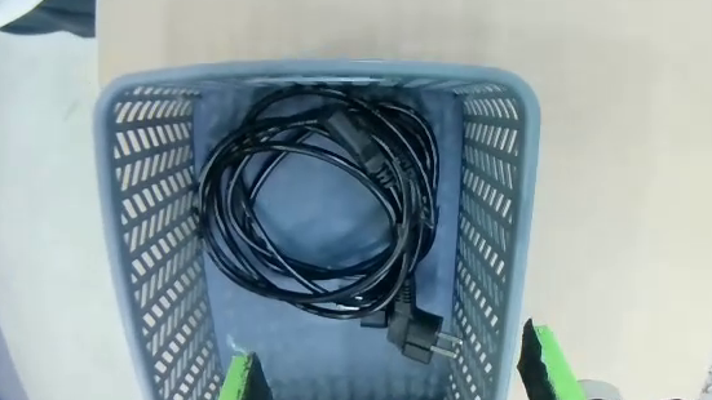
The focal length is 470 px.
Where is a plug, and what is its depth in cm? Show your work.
Pixel: (416, 334)
Edges: (397, 345), (435, 315)
Apparent span = √((435 - 397)² + (345 - 315)²) = 48 px
True span ≈ 3.7 cm
Distance = focal length · true span / apparent span = 470 · 3.7 / 48 = 36.2 cm
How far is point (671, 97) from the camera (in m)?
0.341
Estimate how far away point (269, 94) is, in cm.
31.2
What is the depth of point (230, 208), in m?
0.319
